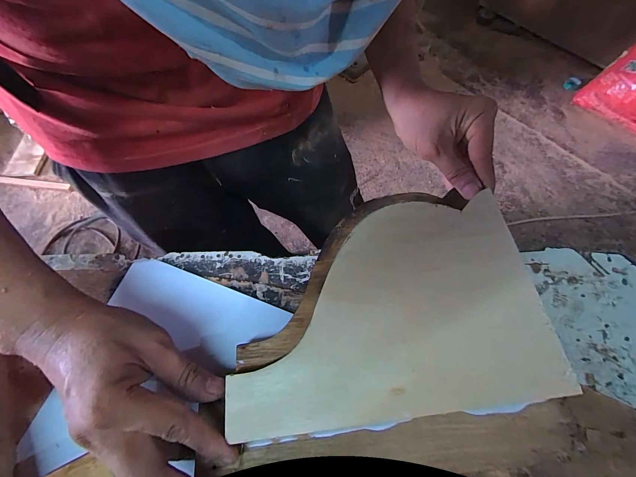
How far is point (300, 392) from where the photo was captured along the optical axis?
209 millimetres

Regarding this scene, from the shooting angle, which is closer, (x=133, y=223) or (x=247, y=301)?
(x=247, y=301)

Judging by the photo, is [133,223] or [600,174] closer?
[133,223]

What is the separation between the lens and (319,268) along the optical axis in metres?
0.270

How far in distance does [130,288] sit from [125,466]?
0.163m

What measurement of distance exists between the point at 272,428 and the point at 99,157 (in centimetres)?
37.3

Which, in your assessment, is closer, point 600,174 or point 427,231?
point 427,231

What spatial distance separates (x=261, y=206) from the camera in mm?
644

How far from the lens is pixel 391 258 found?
251 millimetres

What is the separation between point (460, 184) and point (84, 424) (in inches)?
13.38

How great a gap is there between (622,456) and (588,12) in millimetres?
1649

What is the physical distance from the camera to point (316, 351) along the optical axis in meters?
0.217

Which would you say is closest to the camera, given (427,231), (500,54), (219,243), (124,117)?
(427,231)

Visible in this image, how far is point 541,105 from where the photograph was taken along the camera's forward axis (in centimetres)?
132.0

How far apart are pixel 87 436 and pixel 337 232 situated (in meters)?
0.229

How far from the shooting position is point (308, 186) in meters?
0.533

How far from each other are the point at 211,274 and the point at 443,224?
22.9cm

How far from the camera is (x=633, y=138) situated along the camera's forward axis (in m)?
1.228

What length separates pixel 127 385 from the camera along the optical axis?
0.185 m

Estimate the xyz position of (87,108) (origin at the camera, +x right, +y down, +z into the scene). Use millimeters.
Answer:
(-241, -135, 308)

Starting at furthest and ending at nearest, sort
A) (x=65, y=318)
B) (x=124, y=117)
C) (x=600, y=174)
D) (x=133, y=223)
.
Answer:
1. (x=600, y=174)
2. (x=133, y=223)
3. (x=124, y=117)
4. (x=65, y=318)

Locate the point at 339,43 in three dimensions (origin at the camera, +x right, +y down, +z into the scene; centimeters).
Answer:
(1.3, -12.4, 18.8)

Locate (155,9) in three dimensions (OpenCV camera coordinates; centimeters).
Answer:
(-7.3, -10.2, 13.2)
